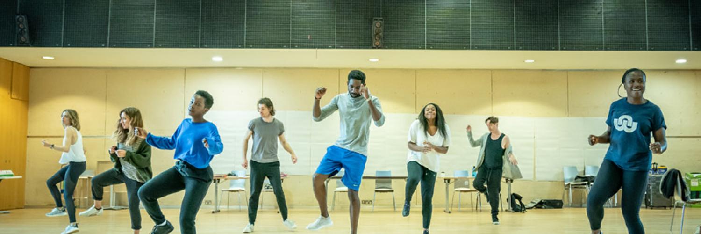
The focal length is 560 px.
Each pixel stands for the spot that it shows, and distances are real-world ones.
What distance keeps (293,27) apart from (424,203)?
4.86 metres

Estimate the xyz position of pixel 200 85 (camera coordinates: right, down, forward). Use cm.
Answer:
(-317, -67, 1173)

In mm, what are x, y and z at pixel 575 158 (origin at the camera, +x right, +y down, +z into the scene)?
(4818, 894, 11859)

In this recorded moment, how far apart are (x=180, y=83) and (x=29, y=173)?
143 inches

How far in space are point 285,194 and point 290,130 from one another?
4.39 feet

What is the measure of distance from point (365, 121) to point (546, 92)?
26.8 feet

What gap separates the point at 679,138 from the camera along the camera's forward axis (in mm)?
11867

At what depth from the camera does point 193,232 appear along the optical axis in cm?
414

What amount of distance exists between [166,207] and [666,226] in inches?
355

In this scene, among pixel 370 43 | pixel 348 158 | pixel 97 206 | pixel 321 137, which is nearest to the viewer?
pixel 348 158

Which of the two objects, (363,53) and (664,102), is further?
(664,102)

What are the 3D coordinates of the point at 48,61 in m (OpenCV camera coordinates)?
(-5.97, -1.10, 10.98)

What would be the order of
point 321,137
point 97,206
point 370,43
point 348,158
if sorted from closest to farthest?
point 348,158 → point 97,206 → point 370,43 → point 321,137

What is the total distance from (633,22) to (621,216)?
11.1 ft

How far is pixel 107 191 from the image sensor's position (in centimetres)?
1142

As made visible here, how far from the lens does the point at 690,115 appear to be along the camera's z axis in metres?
11.9

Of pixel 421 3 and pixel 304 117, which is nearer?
pixel 421 3

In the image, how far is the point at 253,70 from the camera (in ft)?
38.6

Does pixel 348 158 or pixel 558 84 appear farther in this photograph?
pixel 558 84

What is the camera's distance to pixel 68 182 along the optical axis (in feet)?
21.3

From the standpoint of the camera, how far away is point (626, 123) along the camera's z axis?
4141mm

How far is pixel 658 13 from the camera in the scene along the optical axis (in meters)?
9.70

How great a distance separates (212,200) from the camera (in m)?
11.6
